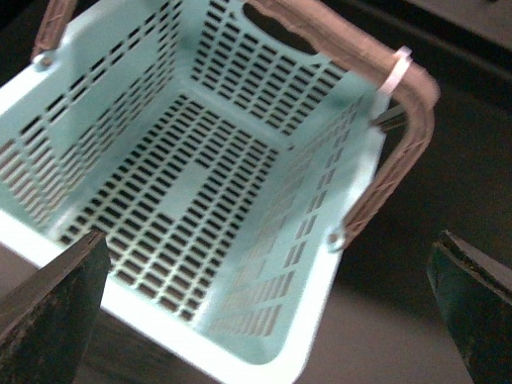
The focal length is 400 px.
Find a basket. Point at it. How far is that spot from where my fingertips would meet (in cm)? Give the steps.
Where the fingertips would meet: pixel (265, 243), depth ≈ 10.2 cm
Basket: pixel (163, 126), depth ≈ 54.0 cm
Ahead = object depth - fingertip depth = 54.0 - 10.2 = 43.8 cm
Right of the fingertips ≈ -10.0 cm
Down from the fingertips ≈ -6.8 cm
Distance = sqrt(ahead^2 + right^2 + down^2) = sqrt(43.8^2 + (-10.0)^2 + (-6.8)^2) = 45.4 cm
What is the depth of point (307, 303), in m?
0.272
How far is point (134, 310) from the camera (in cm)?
23.7
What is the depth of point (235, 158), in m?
0.547
